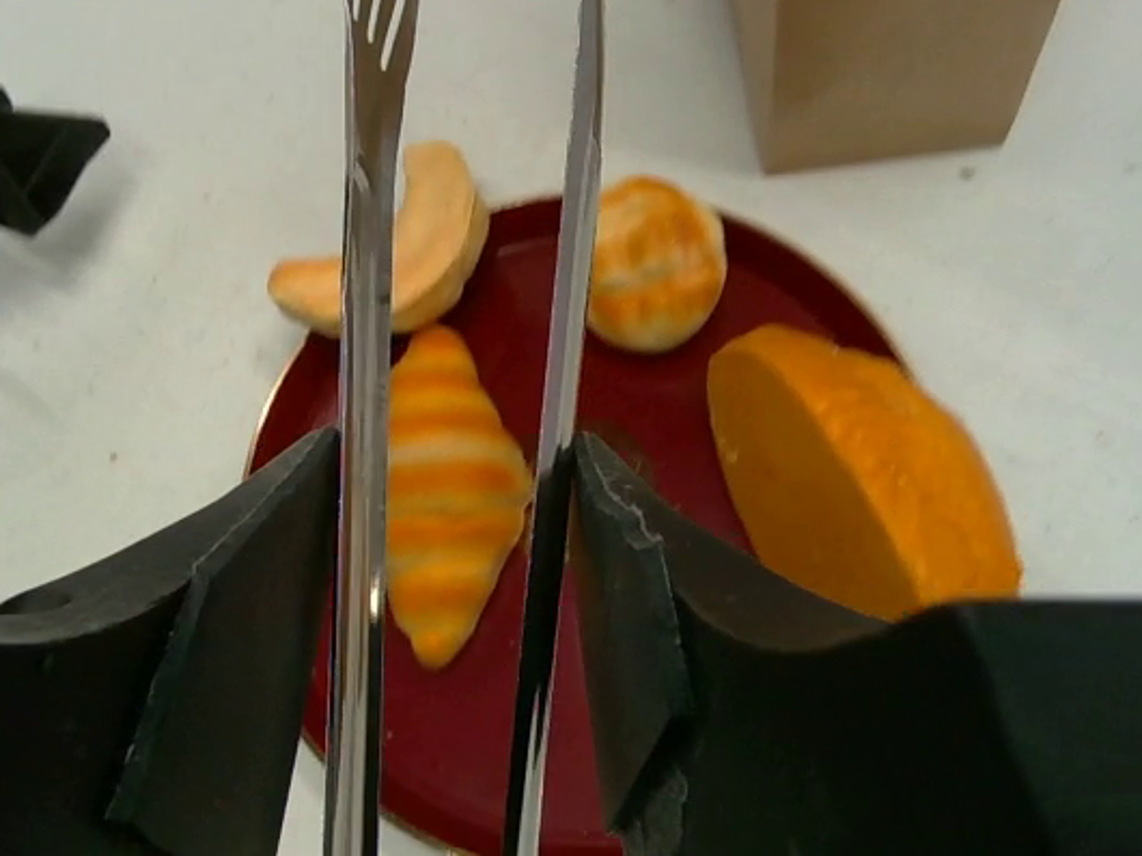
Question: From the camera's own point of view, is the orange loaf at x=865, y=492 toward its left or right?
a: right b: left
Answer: a

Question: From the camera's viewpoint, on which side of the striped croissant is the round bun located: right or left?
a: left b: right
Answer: b

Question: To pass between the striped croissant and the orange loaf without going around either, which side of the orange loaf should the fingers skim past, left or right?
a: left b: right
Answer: a

